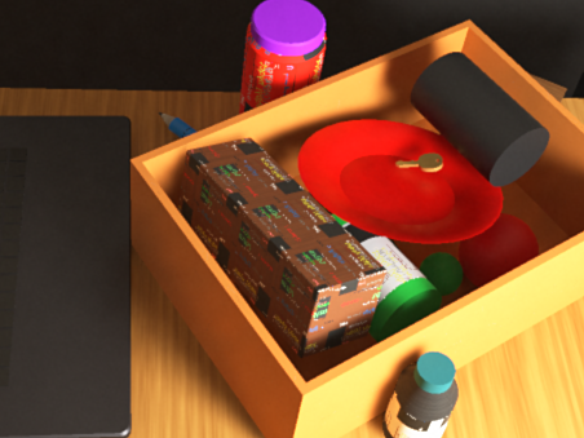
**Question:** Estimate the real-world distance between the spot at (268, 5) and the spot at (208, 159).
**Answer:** approximately 17.5 centimetres

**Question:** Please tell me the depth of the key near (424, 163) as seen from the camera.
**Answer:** approximately 97.4 centimetres

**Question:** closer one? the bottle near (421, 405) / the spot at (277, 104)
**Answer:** the bottle near (421, 405)

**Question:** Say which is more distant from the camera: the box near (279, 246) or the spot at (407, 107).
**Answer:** the spot at (407, 107)

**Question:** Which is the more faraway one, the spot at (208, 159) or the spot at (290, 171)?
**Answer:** the spot at (290, 171)

